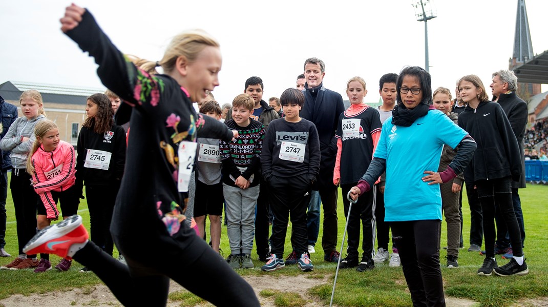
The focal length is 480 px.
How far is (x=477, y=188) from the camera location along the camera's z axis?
5504 mm

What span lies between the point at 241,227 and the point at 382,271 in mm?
1802

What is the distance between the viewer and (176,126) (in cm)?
225

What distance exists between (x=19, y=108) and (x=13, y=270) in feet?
175

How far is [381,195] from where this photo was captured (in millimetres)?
6035

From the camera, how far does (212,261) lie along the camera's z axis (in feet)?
7.47

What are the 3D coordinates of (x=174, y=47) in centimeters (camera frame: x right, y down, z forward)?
(-49, -52, 237)

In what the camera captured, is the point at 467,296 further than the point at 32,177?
No

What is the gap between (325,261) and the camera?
248 inches

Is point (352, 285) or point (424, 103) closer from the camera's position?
point (424, 103)

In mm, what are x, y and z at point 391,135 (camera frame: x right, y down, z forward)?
(963, -151, 3959)

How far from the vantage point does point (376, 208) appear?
6.10 m

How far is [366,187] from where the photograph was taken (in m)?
3.84

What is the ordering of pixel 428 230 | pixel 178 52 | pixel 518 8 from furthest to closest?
pixel 518 8
pixel 428 230
pixel 178 52

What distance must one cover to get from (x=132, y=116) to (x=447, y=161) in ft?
16.2

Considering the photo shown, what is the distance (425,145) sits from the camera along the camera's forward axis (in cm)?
372

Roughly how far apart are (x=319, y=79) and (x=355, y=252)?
2.47 meters

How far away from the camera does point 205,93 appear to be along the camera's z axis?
2.52 metres

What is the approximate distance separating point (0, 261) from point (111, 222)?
5003mm

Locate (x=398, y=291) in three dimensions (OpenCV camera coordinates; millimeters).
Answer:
(1165, 1292, 4516)

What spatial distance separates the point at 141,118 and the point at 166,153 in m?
0.20

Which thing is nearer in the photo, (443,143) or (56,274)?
(443,143)

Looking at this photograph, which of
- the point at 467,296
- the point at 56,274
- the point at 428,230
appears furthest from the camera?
the point at 56,274
